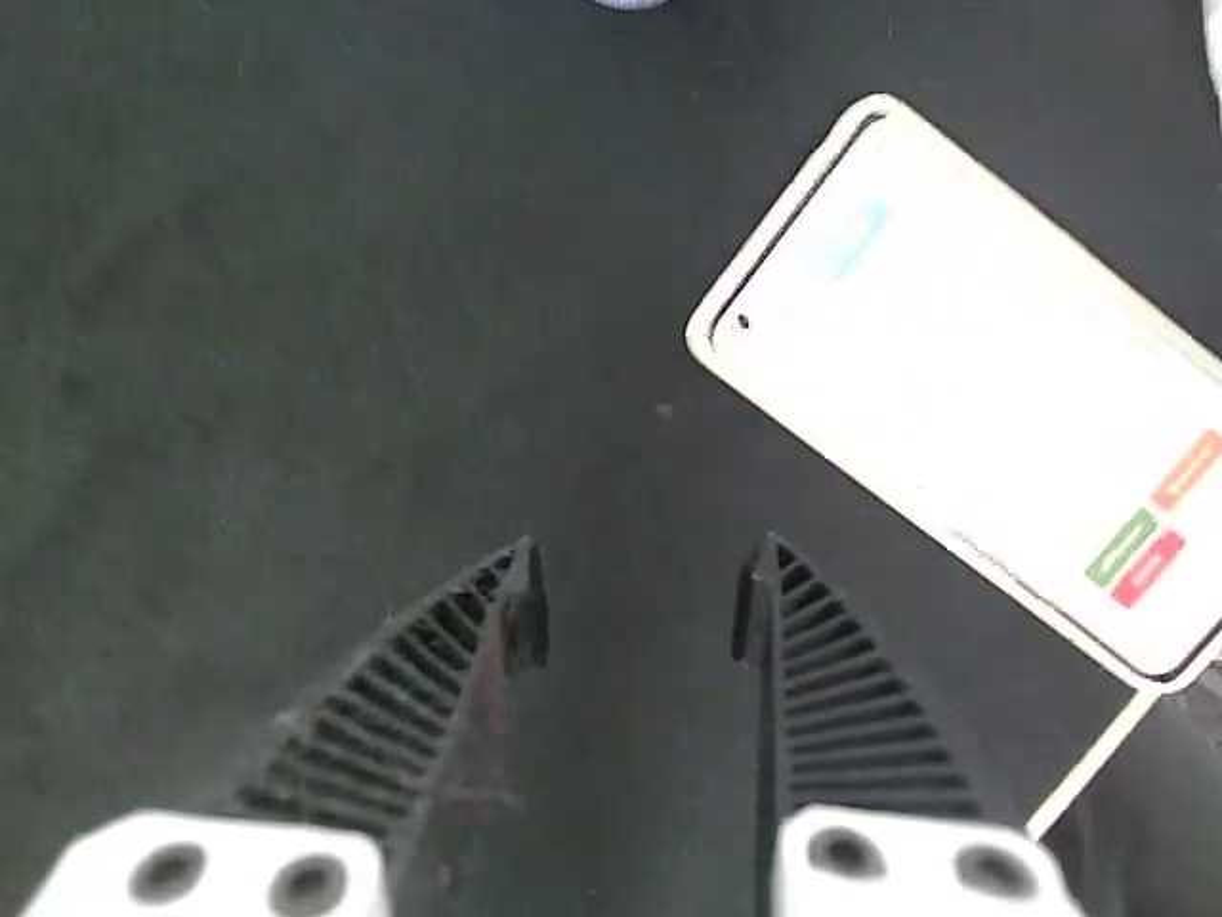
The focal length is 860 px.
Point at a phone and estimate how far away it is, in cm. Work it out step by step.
Location: (984, 383)
Edge pixels: (921, 526), (1114, 275)
Apparent span = sqrt((1114 - 921)**2 + (526 - 275)**2) = 317 px
Actual span ~ 8.0 cm
Depth = focal length * actual span / apparent span = 860 * 8.0 / 317 = 21.7 cm
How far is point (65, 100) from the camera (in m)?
0.219
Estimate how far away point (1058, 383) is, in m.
0.224
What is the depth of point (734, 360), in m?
0.225
